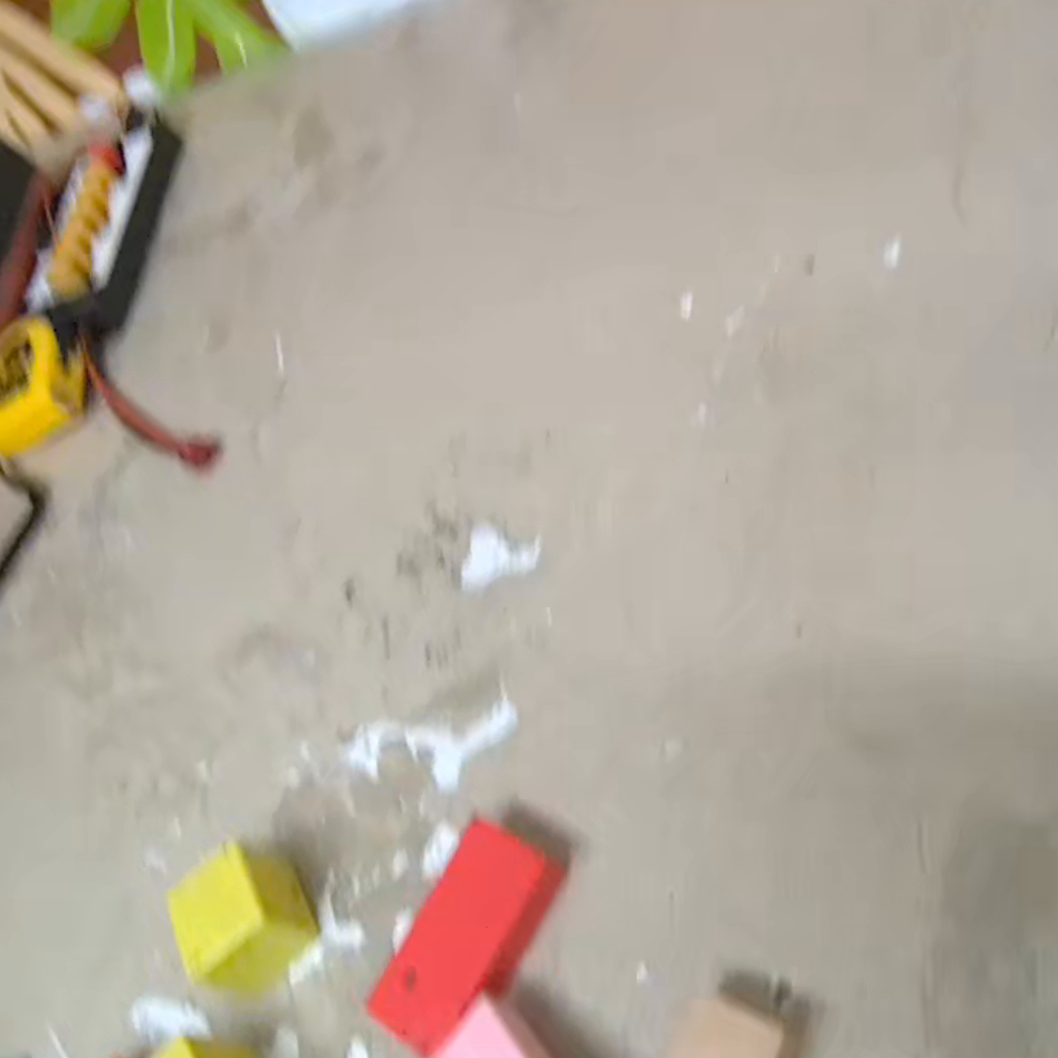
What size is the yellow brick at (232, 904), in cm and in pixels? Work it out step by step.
Real span: about 4.1 cm
Edge pixels: (209, 858), (272, 984)
Apparent span = sqrt((272 - 209)^2 + (984 - 858)^2) = 141 px
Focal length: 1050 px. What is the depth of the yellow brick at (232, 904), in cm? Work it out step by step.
Depth = focal length * real span / apparent span = 1050 * 4.1 / 141 = 30.5 cm
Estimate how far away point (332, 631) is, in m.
0.383
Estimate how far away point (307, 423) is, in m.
0.440
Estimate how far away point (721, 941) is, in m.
0.276
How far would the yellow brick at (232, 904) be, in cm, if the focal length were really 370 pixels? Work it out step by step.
Depth = focal length * real span / apparent span = 370 * 4.1 / 141 = 10.8 cm
